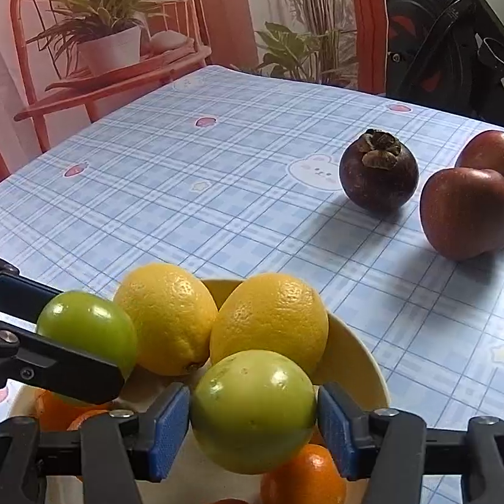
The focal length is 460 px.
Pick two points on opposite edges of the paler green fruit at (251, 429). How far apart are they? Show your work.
True span ≈ 4.0 cm
Endpoints: (250, 474), (255, 349)
Span in the image = √((255 - 250)² + (474 - 349)²) = 125 px
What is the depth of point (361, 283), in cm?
28.8
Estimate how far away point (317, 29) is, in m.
1.02
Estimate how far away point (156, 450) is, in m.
0.09
